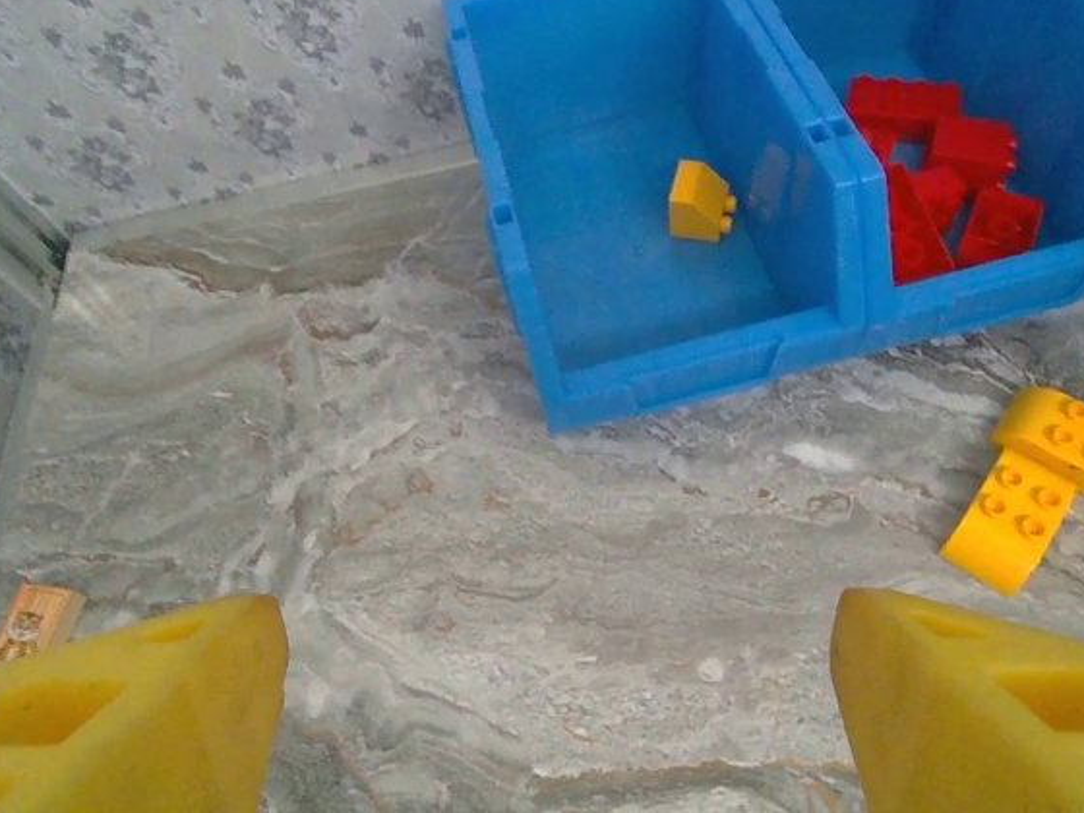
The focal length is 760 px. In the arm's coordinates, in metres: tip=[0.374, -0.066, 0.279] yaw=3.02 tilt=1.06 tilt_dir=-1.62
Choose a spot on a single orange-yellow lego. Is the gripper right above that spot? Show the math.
Single orange-yellow lego: at (699, 200)
Going straight down, the gripper lands at: (639, 801)
Offset right in the picture ≈ 0.055 m
Offset up in the picture ≈ 0.288 m
Picture right, in the arm's axes = (cos(yaw), sin(yaw)) = (cos(3.02), sin(3.02)) = (-0.993, 0.121)
Picture up, in the arm's axes = (-sin(yaw), cos(yaw)) = (-0.121, -0.993)
Move = offset right · picture right + offset up · picture up = 0.055 · (-0.993, 0.121) + 0.288 · (-0.121, -0.993) = (-0.089, -0.279) m
Target = tip + move = (0.374, -0.066) + (-0.089, -0.279) = (0.285, -0.345) m
Distance to move = √((-0.089)² + (-0.279)²) = 0.293 m
Lined up (within 0.02 m)? 0.293 ≥ 0.02, so no
